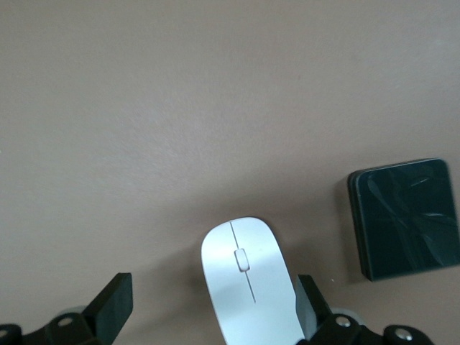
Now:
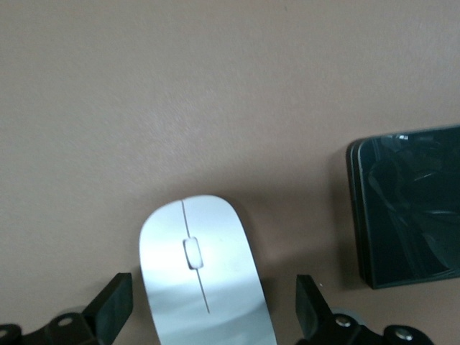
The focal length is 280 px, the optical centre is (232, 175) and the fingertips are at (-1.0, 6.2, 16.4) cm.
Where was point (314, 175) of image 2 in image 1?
[322, 197]
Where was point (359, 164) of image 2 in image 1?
[357, 190]
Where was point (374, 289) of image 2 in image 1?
[373, 281]
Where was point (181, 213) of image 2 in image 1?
[231, 231]
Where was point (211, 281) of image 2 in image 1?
[256, 280]
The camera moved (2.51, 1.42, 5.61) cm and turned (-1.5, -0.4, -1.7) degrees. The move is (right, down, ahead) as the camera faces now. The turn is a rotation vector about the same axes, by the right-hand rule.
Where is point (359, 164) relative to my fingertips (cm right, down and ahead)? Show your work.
Same point in image 1: (357, 190)
Lens distortion: small, but the shift is too small to rely on once the turn is undone
Depth by eye ≈ 14.9 cm
Right of the camera = (x - centre x) · depth / focal length = (359 - 232) · 14.9 / 280 = 6.8 cm
Down from the camera = (y - centre y) · depth / focal length = (164 - 175) · 14.9 / 280 = -0.6 cm
From the fingertips = (right, down, depth) - fingertips = (6.8, -0.6, 14.9) - (-1.0, 6.2, 16.4) = (7.8, -6.8, -1.5) cm
Between the fingers? no
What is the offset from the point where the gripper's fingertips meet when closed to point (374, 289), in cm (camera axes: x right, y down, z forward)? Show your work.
Same point in image 1: (373, 281)
Lens distortion: small
Corrected for the turn = (373, 281) rotated by (1.5, 0.4, 1.7) degrees = (371, 277)
Disparity in y = 277 - 289 = -12 px
Pixels from centre = 277 - 175 = 102 px
Depth = (focal length · move down - pixels from centre · move ahead) / disparity = (280 · 1.42 - 102 · 5.61) / (-12) = (397.6 - 572.22) / (-12) = -174.62 / (-12) = 14.6 cm
Right of the camera ≈ 7.6 cm
Down from the camera ≈ 6.0 cm
From the fingertips = (right, down, depth) - fingertips = (7.6, 6.0, 14.6) - (-1.0, 6.2, 16.4) = (8.6, -0.2, -1.8) cm
Between the fingers? no
